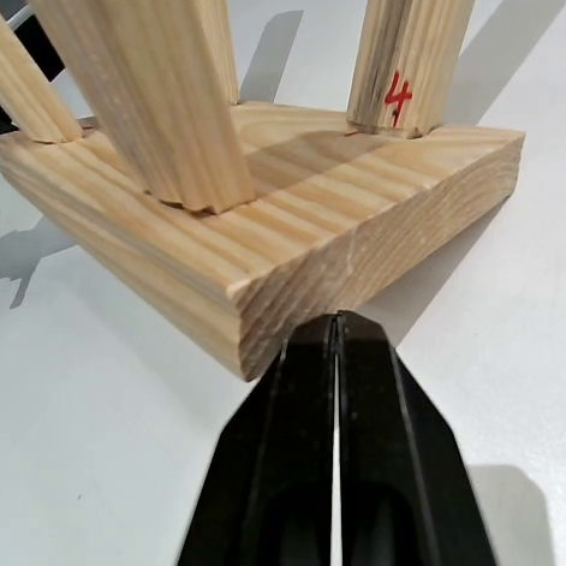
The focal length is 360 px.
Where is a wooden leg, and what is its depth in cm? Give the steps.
Position in the image: (415, 28)
Edges: (360, 49), (454, 67)
Size in pixels = sqrt((454 - 360)**2 + (67 - 49)**2) = 96 px
Actual size ~ 3.7 cm
Depth = focal length * actual size / size in pixels = 360 * 3.7 / 96 = 13.9 cm
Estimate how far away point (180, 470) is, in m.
0.150
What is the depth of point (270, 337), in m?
0.094
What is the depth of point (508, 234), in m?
0.146
